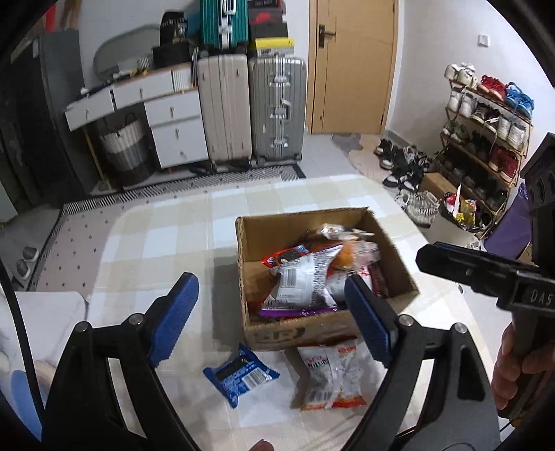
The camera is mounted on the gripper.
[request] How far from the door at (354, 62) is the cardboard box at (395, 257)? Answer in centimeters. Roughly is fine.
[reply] My estimate is 215cm.
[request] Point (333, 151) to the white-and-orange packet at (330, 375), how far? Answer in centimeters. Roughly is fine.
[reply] 179cm or so.
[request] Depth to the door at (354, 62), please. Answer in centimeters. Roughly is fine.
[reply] Roughly 157cm from the viewpoint.
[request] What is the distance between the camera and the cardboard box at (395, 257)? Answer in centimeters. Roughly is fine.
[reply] I'd estimate 24cm.
